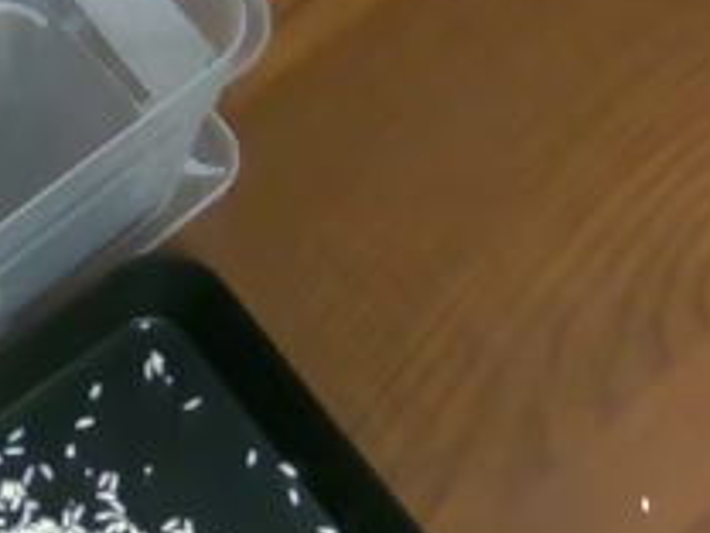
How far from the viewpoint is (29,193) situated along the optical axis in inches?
16.18

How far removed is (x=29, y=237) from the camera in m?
0.329

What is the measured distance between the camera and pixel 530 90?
0.486 m

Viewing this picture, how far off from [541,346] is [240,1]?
182mm

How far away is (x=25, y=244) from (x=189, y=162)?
0.108 meters

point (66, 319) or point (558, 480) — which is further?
point (558, 480)

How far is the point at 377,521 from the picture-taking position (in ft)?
1.282

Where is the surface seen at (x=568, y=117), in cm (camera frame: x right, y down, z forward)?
(8.0, -5.7, 48.6)

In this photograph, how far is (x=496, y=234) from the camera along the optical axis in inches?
18.06

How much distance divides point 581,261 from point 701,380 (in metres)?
0.062

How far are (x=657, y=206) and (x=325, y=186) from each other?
0.131 metres

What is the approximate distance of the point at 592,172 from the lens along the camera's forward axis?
0.479 metres

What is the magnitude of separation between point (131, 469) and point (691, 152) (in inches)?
10.22

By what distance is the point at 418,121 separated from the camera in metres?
0.468

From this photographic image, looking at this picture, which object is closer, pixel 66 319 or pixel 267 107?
pixel 66 319

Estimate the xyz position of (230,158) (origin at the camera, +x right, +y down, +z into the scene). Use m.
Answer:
(-0.049, -0.041, 0.436)

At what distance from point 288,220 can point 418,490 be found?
0.369ft

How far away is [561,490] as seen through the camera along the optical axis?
42.8 cm

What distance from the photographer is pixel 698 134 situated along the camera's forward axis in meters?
0.498

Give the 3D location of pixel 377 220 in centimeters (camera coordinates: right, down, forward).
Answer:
(0.6, -1.7, 44.8)
